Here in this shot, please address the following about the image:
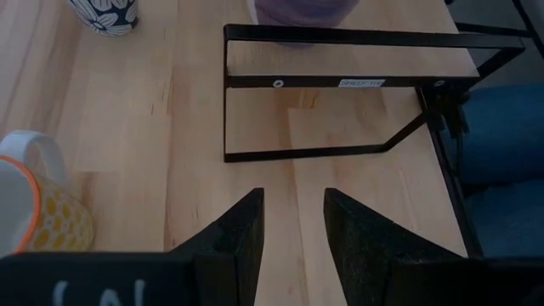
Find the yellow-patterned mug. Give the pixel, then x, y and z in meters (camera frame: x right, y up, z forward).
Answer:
(38, 216), at (-0.142, -0.036, 0.164)

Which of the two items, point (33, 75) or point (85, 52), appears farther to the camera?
point (85, 52)

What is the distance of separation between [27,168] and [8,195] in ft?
0.217

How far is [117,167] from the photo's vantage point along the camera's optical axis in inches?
11.25

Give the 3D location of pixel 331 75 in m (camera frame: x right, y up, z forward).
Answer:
(0.039, 0.054, 0.184)

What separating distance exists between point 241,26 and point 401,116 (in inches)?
11.86

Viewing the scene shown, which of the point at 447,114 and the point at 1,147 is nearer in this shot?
the point at 1,147

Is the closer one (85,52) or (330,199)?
(330,199)

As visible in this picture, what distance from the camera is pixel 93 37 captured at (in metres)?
0.337

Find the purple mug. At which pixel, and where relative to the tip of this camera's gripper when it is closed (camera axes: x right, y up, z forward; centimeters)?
(303, 13), offset (0.6, 10.1, 4.7)

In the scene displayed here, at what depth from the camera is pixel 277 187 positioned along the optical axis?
31.0 centimetres

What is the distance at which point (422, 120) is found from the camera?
282 mm

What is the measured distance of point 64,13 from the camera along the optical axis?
34.2 centimetres

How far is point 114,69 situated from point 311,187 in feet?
0.894

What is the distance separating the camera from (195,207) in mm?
286

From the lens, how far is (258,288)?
10.60 inches

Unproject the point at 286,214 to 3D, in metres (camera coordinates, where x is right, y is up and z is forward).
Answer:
(0.013, -0.064, 0.300)

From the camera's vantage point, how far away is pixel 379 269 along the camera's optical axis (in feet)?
0.209
